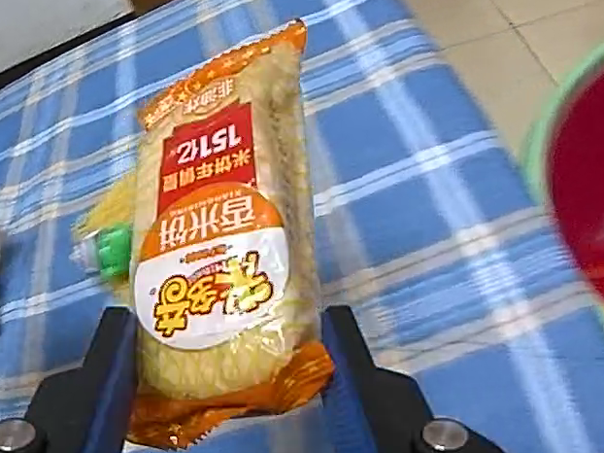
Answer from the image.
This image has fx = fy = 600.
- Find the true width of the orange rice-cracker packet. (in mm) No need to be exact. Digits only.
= 40
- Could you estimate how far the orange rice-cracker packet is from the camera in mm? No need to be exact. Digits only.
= 114
